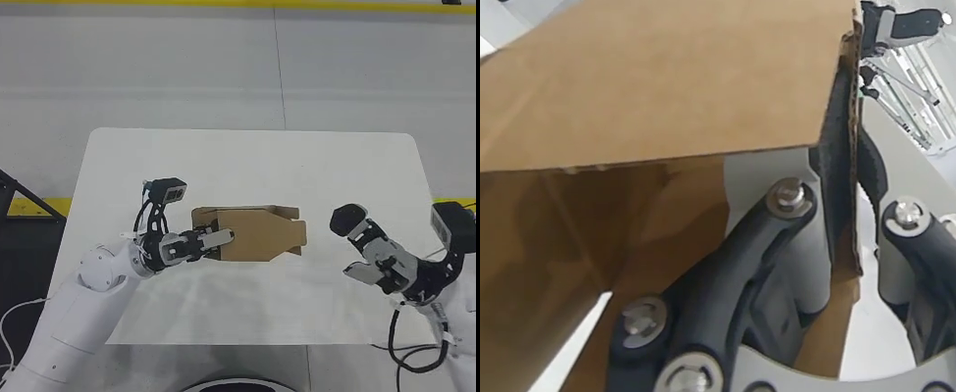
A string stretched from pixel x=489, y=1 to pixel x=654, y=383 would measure 101.9 inches.
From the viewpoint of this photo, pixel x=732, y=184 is 4.2 inches away.
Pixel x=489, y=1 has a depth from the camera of 87.9 inches.
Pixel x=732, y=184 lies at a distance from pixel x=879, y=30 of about 9.1 inches.
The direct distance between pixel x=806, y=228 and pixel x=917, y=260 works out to 0.9 inches.
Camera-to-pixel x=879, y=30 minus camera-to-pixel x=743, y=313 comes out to 7.7 inches.
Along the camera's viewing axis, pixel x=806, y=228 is 3.6 inches out.
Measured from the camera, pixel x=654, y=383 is 3.0 inches away.
